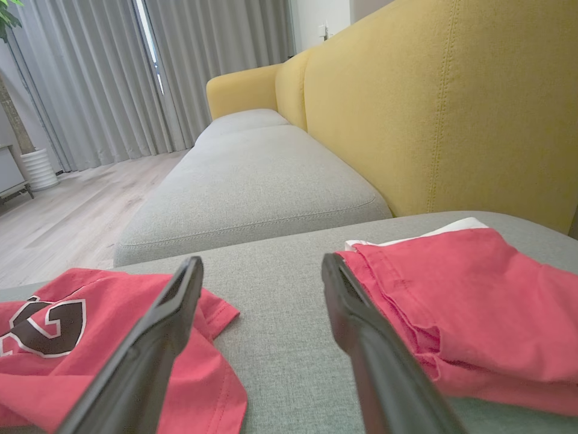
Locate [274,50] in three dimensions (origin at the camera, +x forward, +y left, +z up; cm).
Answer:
(322.9, 15.5, 172.7)

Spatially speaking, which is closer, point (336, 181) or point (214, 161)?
point (336, 181)

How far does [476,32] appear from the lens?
43.8 centimetres

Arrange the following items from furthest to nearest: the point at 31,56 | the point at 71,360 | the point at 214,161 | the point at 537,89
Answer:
the point at 31,56 > the point at 214,161 > the point at 537,89 > the point at 71,360

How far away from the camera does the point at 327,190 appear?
24.21 inches

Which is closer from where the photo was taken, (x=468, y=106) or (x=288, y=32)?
(x=468, y=106)

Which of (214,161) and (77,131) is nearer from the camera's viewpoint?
(214,161)

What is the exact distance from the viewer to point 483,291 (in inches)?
8.52

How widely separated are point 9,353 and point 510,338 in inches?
12.98

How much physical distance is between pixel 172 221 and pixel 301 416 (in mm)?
475

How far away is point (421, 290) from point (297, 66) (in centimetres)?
158.1

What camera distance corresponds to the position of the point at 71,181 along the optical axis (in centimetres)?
277.2

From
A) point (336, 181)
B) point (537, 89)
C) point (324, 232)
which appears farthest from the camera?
point (336, 181)

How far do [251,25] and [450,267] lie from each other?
138.90 inches

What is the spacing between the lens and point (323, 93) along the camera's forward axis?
1100 millimetres

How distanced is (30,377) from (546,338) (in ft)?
1.01

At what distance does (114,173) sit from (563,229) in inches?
123.90

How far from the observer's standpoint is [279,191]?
615mm

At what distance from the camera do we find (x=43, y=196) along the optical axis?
242.7cm

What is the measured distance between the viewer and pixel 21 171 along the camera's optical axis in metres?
2.32

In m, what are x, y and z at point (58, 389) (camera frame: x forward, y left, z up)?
(0.153, 0.136, -0.102)

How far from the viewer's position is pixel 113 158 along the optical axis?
336.5cm

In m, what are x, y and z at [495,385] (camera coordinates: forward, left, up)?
(0.155, -0.107, -0.088)
